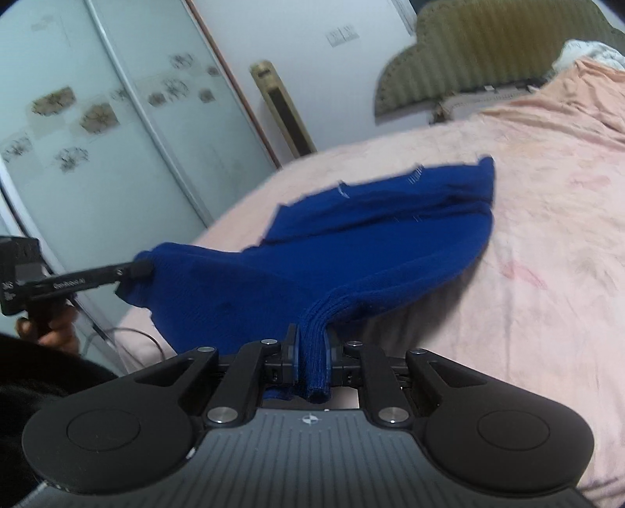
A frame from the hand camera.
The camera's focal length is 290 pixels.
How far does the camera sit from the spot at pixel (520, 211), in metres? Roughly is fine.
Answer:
0.31 metres or so.
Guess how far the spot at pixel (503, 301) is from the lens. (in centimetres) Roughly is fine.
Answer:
It's roughly 23 centimetres from the lens.
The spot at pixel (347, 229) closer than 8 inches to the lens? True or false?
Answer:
false
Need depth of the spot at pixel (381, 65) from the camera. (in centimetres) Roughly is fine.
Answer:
The spot at pixel (381, 65) sits about 132 centimetres away.
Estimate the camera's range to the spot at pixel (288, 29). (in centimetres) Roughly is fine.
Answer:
Roughly 131 centimetres.
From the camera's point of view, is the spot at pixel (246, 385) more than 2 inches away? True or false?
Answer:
true
